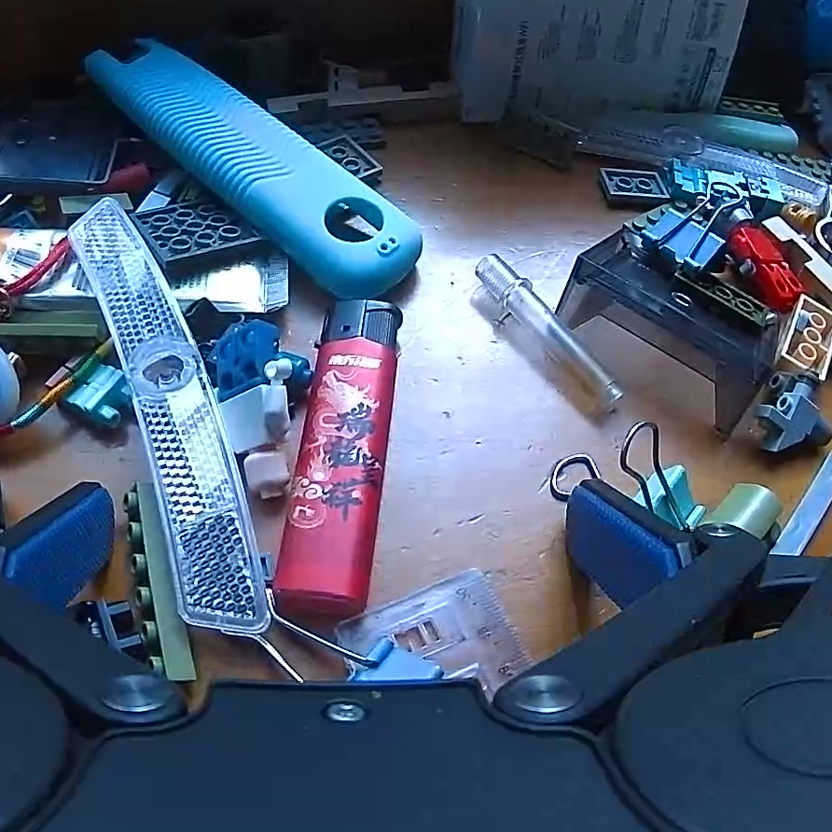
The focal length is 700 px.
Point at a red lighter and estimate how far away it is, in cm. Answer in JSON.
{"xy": [325, 561], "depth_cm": 13.8}
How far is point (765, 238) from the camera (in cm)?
20.6
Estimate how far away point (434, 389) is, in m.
0.18
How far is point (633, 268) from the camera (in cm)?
19.3
